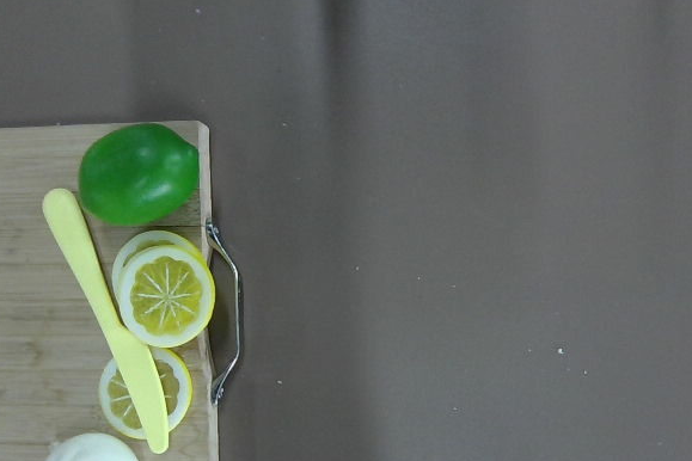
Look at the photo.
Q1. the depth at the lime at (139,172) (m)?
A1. 0.294 m

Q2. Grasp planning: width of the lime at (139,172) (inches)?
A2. 2.5 in

